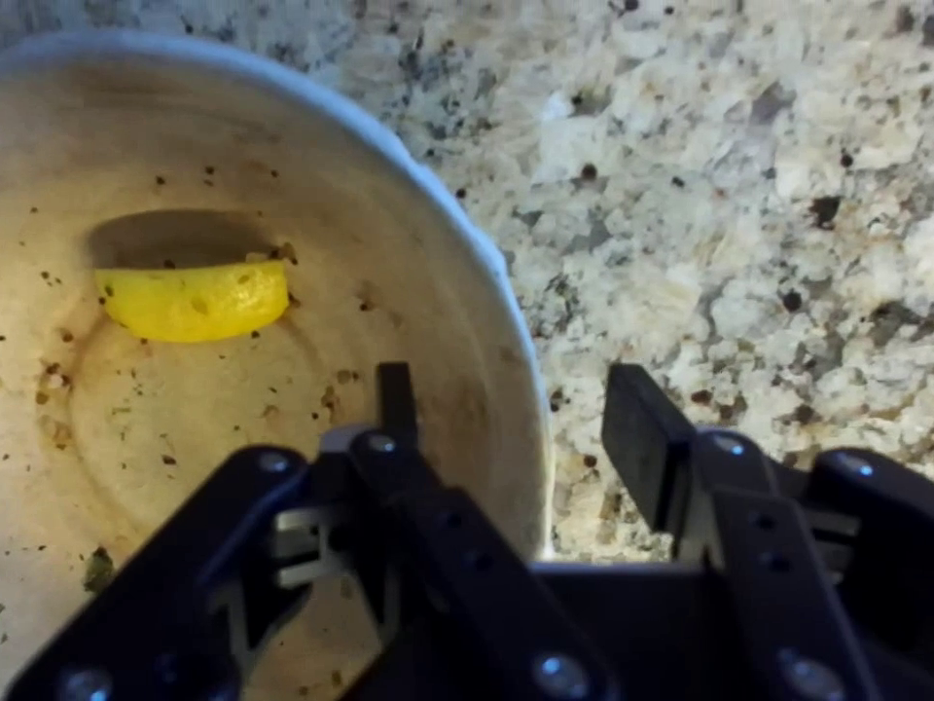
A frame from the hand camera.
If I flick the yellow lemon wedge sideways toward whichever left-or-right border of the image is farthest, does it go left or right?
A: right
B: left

A: right

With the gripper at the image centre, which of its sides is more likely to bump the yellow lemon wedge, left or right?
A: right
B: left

B: left

